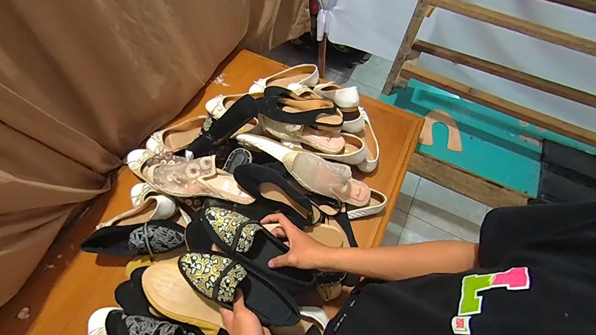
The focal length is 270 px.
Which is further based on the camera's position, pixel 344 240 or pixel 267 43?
pixel 267 43

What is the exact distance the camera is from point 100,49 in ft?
1.895

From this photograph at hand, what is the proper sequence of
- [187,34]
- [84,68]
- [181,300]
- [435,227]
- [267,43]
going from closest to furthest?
[181,300] → [84,68] → [187,34] → [267,43] → [435,227]

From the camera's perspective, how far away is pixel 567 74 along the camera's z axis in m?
0.872

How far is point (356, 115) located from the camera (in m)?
0.796

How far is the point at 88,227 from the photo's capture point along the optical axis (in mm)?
735

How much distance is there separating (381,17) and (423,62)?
232mm

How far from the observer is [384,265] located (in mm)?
455

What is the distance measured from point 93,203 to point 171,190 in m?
0.307

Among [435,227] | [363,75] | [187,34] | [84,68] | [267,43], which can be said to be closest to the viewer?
[84,68]

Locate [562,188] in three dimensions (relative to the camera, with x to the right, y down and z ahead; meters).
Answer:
(1.105, 0.086, 1.116)

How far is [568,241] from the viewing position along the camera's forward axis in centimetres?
23.1

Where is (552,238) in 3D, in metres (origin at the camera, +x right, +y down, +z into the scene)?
(0.234, 0.065, 0.246)

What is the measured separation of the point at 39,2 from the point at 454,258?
31.22 inches

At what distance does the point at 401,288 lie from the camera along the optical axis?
380 mm

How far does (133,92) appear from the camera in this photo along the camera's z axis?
2.322 feet

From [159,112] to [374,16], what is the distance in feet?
2.776

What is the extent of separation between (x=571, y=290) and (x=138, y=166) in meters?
0.873

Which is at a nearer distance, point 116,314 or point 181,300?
point 181,300

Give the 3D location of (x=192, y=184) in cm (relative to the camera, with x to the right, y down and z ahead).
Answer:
(-25.3, 4.1, 64.4)

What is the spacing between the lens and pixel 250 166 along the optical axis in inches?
24.93

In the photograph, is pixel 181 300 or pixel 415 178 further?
pixel 415 178

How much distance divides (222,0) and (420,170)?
3.748 ft
